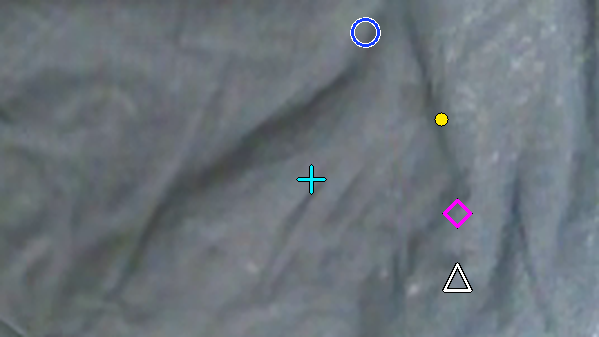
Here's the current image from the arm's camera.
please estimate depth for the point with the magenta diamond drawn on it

10.1 inches.

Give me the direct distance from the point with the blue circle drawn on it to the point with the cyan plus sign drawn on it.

2.1 inches.

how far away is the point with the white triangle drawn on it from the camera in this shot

10.1 inches.

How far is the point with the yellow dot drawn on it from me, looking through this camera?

10.0 inches.

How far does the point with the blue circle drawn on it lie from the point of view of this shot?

9.8 inches.

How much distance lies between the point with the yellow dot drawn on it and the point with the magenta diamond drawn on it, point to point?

1.3 inches.

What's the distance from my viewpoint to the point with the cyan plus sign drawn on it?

9.9 inches.

